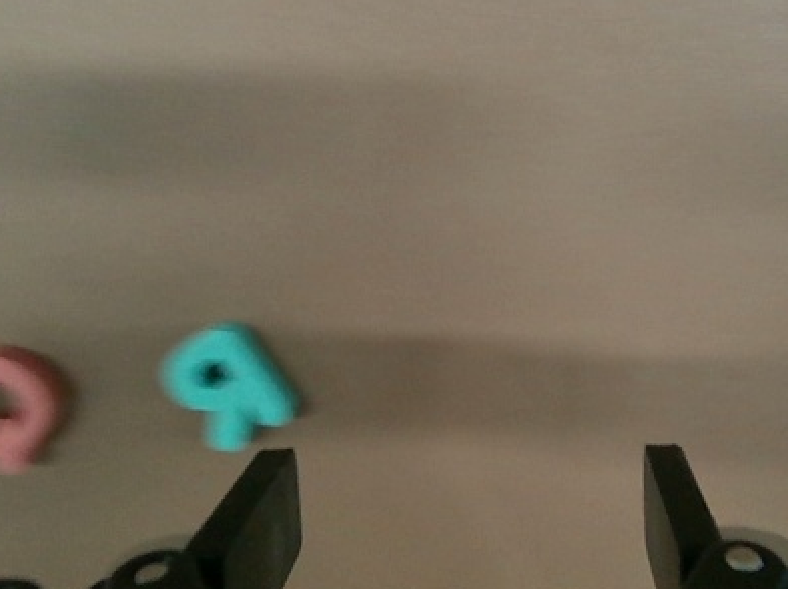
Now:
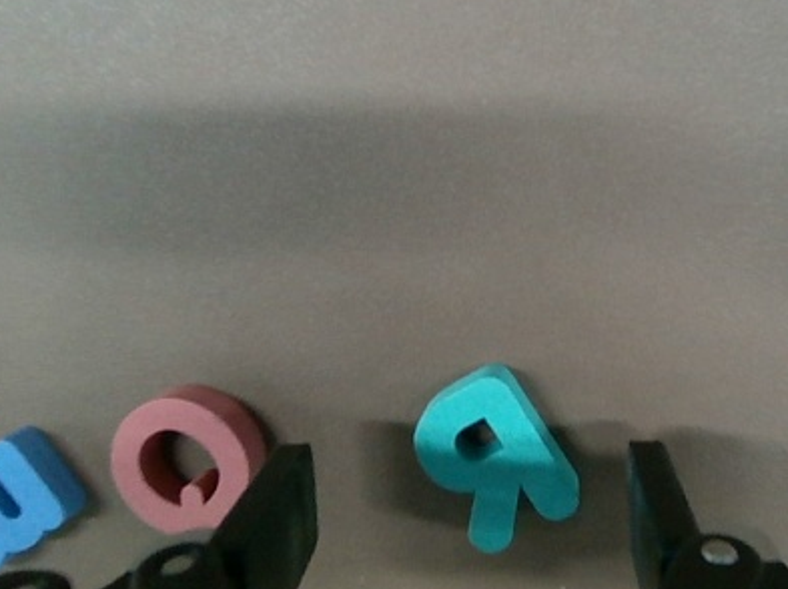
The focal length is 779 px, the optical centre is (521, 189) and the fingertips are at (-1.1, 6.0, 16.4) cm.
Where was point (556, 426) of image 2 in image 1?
[276, 363]
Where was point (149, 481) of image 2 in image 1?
out of view
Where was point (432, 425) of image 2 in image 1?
[174, 364]
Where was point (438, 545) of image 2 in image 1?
[180, 444]
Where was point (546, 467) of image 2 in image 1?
[269, 392]
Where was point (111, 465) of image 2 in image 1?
out of view
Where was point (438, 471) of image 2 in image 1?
[178, 395]
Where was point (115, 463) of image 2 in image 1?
out of view
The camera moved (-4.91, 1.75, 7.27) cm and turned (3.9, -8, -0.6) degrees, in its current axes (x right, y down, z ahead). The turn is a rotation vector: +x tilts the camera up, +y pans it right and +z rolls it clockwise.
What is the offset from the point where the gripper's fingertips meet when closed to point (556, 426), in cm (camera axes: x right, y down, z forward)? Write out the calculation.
Match in image 1: (276, 363)
Lens distortion: small
With the camera's turn undone = (276, 363) rotated by (-3.9, 8, 0.6) degrees = (386, 411)
Disparity in x = 386 − 556 = -170 px
Pixels from centre = 386 − 521 = -135 px
Depth = (focal length × move right − pixels from centre × move ahead) / disparity = (779 × (-4.91) − (-135) × 7.27) / (-170) = (-3824.89 − (-981.45)) / (-170) = -2843.44 / (-170) = 16.7 cm
Right of the camera = (x − centre x) × depth / focal length = (556 − 521) × 16.7 / 779 = 0.8 cm
Down from the camera = (y − centre y) × depth / focal length = (426 − 189) × 16.7 / 779 = 5.1 cm
From the fingertips = (right, down, depth) − fingertips = (0.8, 5.1, 16.7) − (-1.1, 6.0, 16.4) = (1.9, -0.9, 0.3) cm
Between the fingers? yes
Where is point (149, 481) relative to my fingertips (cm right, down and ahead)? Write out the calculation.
Match in image 1: out of view, so can't triangulate
Estimated depth ≈ 17.0 cm
Right of the camera ≈ -8.2 cm
Down from the camera ≈ 6.5 cm
From the fingertips = (right, down, depth) − fingertips = (-8.2, 6.5, 17.0) − (-1.1, 6.0, 16.4) = (-7.1, 0.5, 0.6) cm
Between the fingers? no
